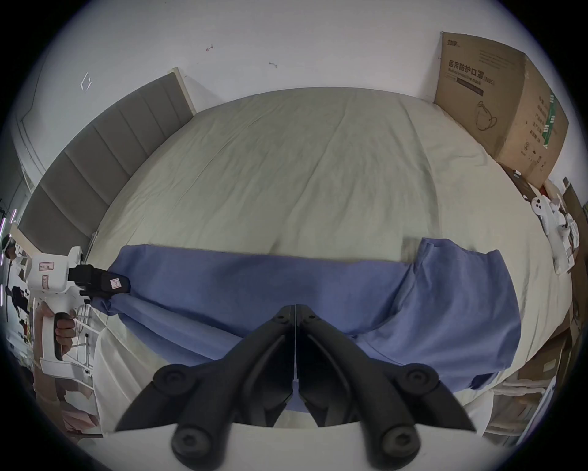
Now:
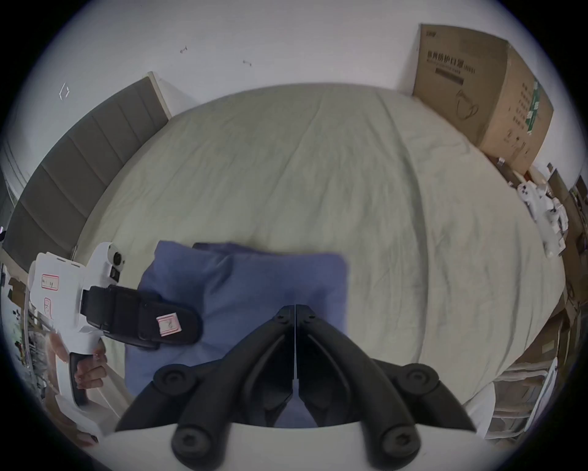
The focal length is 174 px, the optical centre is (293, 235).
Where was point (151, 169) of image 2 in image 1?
[178, 163]
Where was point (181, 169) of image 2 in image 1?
[211, 164]
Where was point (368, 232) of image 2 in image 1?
[388, 235]
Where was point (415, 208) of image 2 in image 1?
[432, 216]
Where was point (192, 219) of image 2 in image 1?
[222, 213]
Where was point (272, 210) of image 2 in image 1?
[301, 209]
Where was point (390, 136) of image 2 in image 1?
[411, 145]
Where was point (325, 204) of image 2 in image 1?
[350, 208]
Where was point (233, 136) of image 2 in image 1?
[262, 137]
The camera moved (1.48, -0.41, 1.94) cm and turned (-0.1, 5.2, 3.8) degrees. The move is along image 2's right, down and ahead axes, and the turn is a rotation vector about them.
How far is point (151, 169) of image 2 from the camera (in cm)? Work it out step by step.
Match in image 1: (178, 163)
Lens distortion: too large to triangulate
Depth by eye ≈ 37.2 cm
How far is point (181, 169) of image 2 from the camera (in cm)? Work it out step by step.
Match in image 1: (211, 164)
Lens distortion: too large to triangulate
Depth by eye ≈ 33.0 cm
